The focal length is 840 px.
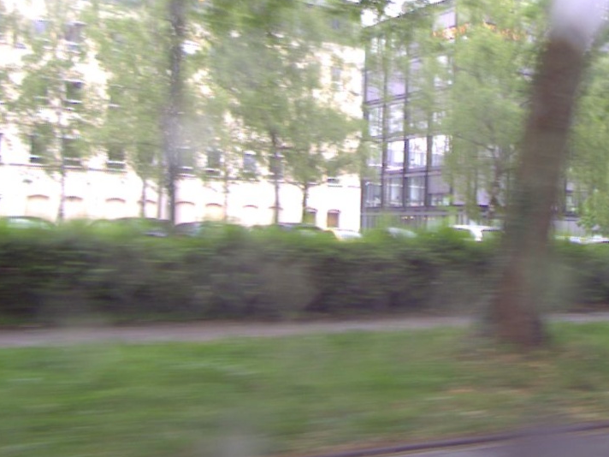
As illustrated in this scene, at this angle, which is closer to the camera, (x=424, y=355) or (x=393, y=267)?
(x=424, y=355)

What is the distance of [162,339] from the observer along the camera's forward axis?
10.1 metres

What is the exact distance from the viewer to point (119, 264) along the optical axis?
13.5 metres

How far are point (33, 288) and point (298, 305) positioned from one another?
4.57m

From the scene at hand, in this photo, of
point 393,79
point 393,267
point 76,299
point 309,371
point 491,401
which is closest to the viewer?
point 491,401

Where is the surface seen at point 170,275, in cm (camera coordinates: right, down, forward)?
(-213, 73, 1374)

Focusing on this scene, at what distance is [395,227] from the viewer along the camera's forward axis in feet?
53.2

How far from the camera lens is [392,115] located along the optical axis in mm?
35029

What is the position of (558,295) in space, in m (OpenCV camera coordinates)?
(5.58, 1.41, 18.05)

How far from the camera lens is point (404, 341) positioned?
10.9 metres

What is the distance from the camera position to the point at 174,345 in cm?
1022

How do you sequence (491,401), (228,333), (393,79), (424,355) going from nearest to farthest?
(491,401), (424,355), (228,333), (393,79)

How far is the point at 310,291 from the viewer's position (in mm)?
15183

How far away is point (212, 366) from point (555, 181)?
16.2 ft

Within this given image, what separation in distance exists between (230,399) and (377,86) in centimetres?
2882

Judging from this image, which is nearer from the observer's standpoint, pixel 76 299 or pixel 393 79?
pixel 76 299

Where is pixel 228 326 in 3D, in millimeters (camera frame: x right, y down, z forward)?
(-1118, 1412, 12729)

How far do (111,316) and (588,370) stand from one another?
7.27 m

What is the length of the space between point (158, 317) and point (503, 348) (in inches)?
230

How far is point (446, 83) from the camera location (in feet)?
118

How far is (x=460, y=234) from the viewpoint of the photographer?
670 inches

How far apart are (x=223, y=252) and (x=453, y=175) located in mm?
21549
